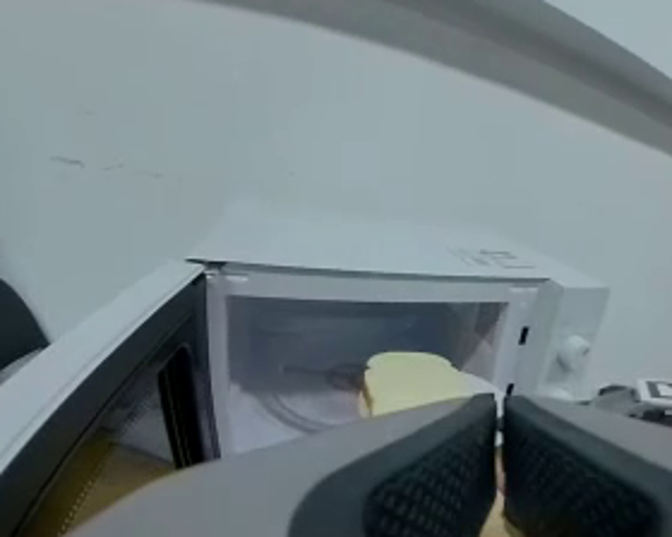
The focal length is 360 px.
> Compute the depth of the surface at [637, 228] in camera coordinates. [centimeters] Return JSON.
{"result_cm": 89.2}
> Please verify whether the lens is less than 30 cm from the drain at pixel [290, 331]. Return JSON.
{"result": null}
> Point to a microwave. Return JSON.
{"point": [382, 264]}
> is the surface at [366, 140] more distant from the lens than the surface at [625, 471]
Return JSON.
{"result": true}
